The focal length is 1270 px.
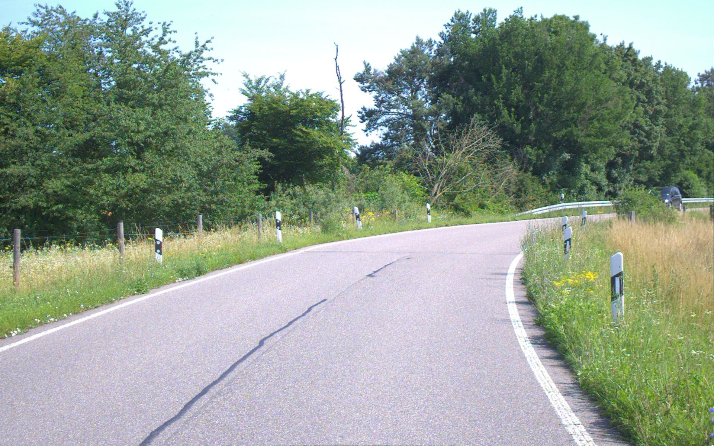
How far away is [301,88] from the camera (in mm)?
60142

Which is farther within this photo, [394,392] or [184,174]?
[184,174]

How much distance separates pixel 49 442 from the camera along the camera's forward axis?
8038 millimetres

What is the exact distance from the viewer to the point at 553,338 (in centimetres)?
1399

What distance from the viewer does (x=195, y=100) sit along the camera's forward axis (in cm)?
5296

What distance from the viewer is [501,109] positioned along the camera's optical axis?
250 ft

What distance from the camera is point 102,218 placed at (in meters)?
50.1

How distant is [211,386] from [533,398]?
8.53 feet

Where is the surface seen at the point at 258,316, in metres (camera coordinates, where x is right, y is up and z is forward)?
(-1.23, -1.23, 16.24)

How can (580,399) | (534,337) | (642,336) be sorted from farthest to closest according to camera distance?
(534,337)
(642,336)
(580,399)

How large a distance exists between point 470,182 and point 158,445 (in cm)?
5828

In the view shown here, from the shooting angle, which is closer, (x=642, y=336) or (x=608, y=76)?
(x=642, y=336)

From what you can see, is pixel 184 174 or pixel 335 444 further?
pixel 184 174

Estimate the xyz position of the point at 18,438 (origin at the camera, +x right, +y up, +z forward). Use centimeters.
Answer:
(-218, -142, 827)

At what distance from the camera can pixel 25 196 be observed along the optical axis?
1977 inches

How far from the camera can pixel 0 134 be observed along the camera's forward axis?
48.7 m

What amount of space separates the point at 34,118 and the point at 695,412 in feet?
139

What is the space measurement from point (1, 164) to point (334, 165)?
16968mm

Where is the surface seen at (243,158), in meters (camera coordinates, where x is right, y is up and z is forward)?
(-4.68, 2.50, 53.44)

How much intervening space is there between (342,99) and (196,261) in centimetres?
3734

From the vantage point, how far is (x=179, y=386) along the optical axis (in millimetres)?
10335

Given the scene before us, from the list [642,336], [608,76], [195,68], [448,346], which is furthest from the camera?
[608,76]

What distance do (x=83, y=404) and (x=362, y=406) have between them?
6.91ft
